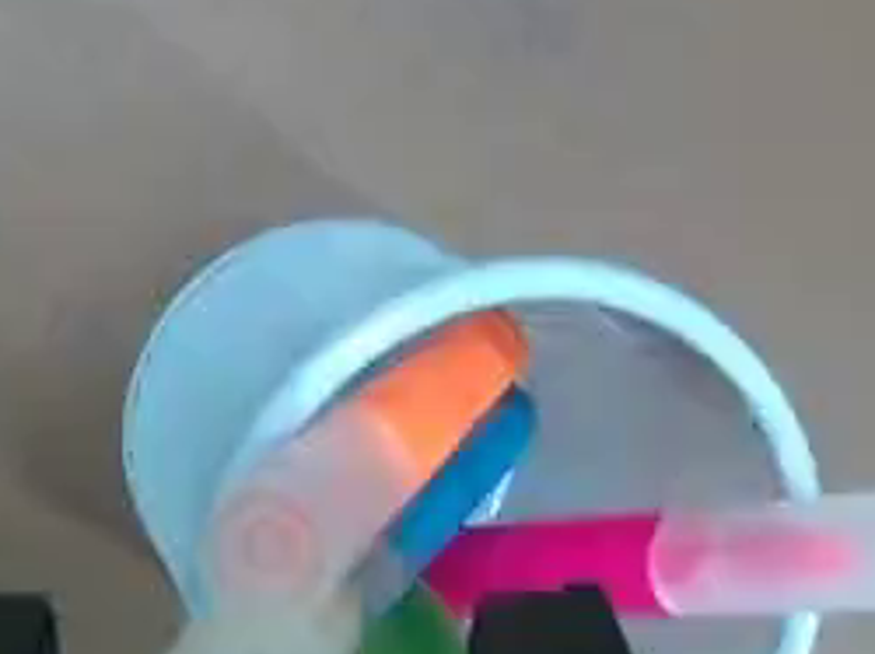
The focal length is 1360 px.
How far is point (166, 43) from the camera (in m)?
0.249
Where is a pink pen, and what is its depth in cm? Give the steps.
Location: (855, 550)
Edge pixels: (682, 513), (685, 615)
Size in the image = √((685 - 682)² + (615 - 513)²) = 102 px
Real size ≈ 1.4 cm
Distance = focal length × real size / size in the image = 1360 × 1.4 / 102 = 18.7 cm
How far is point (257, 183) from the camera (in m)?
0.256
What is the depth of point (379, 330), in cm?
17.1
